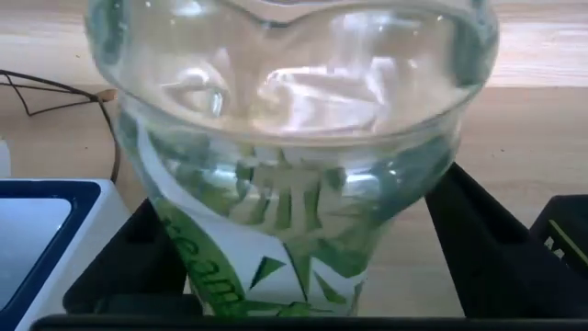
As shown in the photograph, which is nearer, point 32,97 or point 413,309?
point 413,309

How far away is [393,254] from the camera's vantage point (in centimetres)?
21.7

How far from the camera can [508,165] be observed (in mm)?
300

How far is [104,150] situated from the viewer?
33.0 cm

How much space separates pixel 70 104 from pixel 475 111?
0.546 m

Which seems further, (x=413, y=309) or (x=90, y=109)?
(x=90, y=109)

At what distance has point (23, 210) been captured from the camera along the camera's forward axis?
15.9 cm

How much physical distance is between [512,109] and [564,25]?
12.8 centimetres

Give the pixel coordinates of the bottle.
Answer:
[294, 138]

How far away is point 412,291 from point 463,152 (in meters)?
0.187

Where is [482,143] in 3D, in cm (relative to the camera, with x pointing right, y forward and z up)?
(21.0, 33.0, 2.5)

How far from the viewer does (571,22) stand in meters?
0.384

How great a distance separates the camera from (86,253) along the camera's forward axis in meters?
0.151

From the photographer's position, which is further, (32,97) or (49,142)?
(32,97)

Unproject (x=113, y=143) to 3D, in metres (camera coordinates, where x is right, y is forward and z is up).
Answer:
(-0.204, 0.339, 0.025)

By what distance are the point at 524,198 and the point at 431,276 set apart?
0.134 meters

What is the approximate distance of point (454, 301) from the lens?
0.189 meters

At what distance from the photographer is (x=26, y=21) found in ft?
1.388
